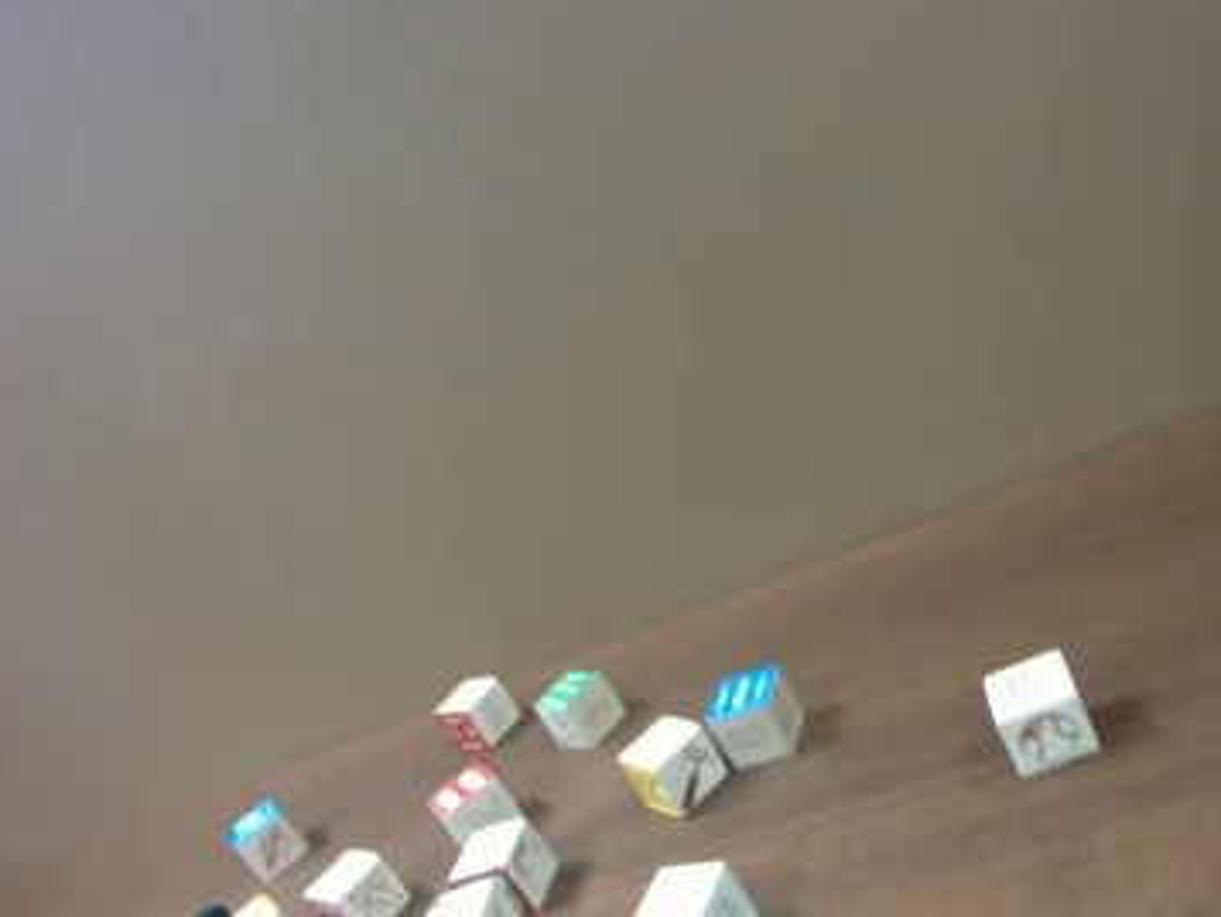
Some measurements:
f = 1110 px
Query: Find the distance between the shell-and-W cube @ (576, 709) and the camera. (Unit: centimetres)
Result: 56.9 centimetres
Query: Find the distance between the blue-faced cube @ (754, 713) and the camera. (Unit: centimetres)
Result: 47.3 centimetres
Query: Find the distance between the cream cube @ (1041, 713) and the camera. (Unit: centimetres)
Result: 38.4 centimetres
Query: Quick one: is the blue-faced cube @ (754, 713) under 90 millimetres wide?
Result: Yes
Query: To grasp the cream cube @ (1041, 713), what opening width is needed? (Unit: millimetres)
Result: 29 millimetres
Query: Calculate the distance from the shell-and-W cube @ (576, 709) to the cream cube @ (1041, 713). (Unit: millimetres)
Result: 269 millimetres
